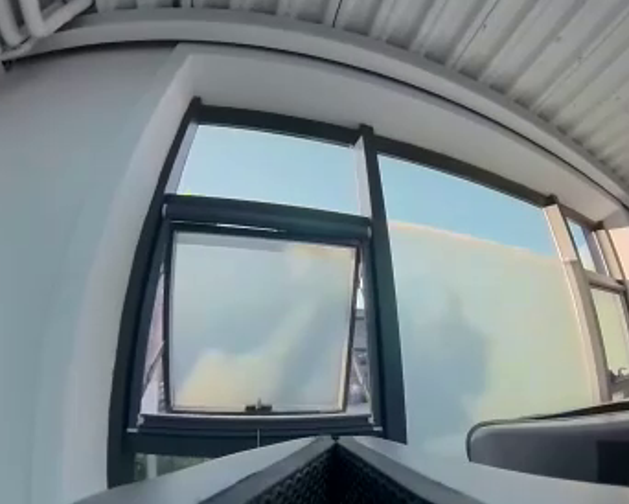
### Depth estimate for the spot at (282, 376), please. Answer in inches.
Approximately 44.6 inches

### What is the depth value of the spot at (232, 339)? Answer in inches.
Approximately 43.8 inches

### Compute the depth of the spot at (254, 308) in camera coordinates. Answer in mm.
Approximately 1153 millimeters

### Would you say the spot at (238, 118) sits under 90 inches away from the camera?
Yes

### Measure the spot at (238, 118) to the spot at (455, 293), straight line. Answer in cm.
Approximately 142.3 centimeters

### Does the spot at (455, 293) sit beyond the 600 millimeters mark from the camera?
Yes

